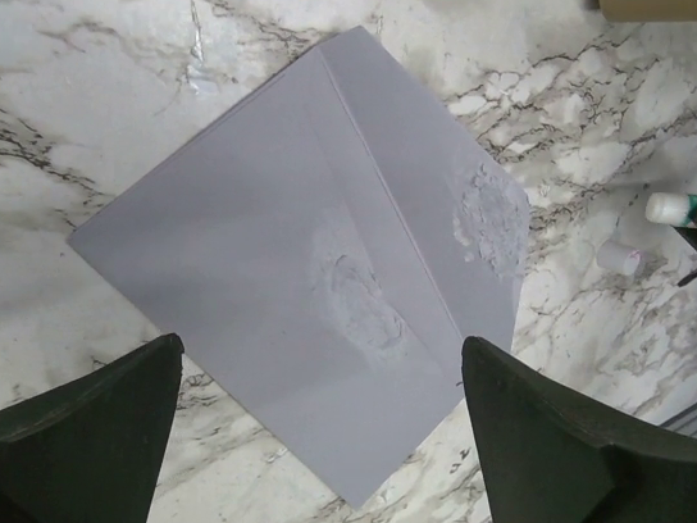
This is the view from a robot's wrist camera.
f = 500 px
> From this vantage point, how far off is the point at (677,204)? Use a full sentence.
Measured from the camera, the point at (677,204) is 28.8 cm away.
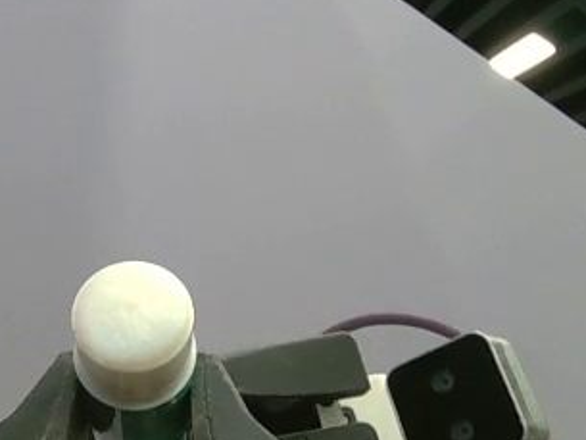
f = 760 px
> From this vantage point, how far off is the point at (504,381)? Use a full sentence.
Measured from the camera, the point at (504,381) is 26.5 cm away.
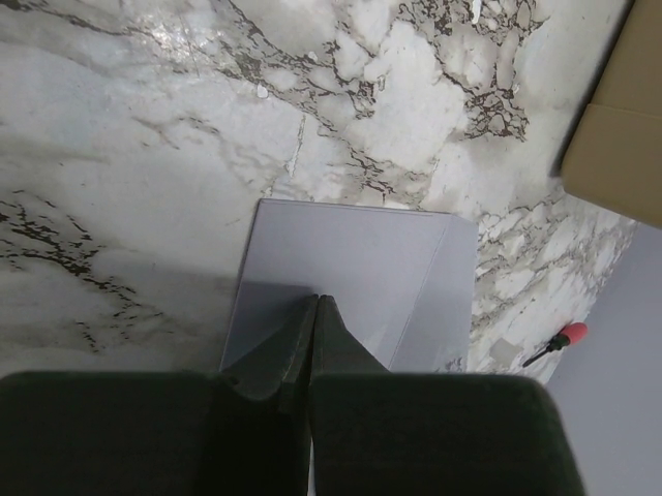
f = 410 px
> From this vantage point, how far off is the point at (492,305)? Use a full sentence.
Measured from the camera, the point at (492,305) is 30.3 cm away.
